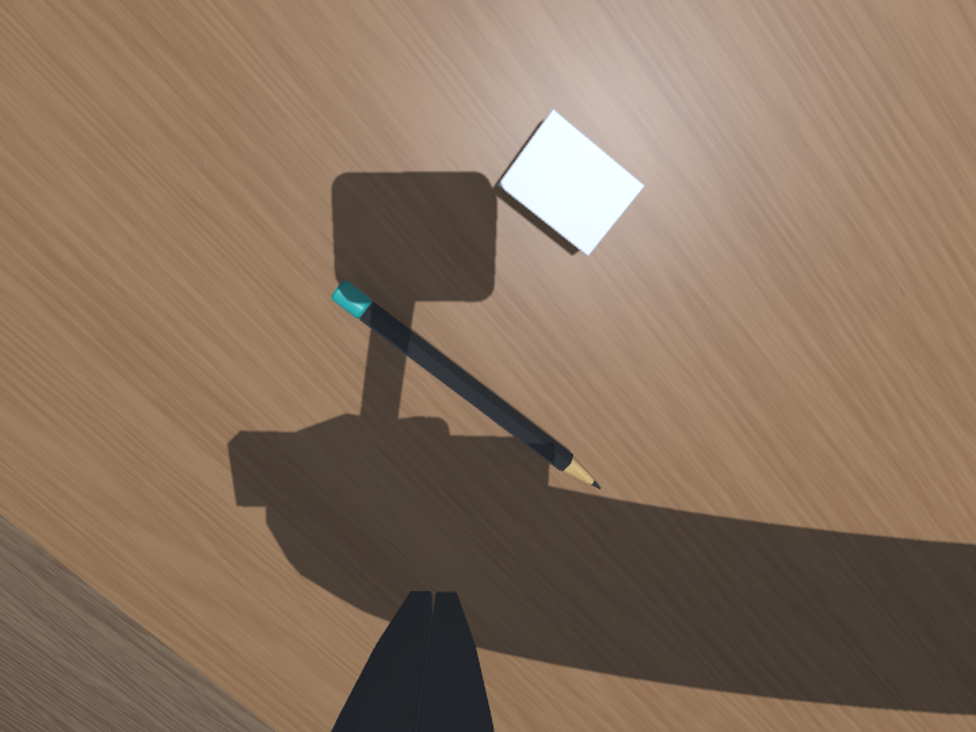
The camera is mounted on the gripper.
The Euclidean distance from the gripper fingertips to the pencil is five inches.
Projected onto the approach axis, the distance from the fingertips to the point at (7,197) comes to five inches.
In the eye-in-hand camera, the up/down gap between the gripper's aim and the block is three inches up.
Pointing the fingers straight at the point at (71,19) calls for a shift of five inches left and five inches up.
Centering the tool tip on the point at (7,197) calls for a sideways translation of seven inches left.
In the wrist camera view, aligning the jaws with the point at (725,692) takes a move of five inches right and six inches down.
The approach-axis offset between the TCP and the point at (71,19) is five inches.
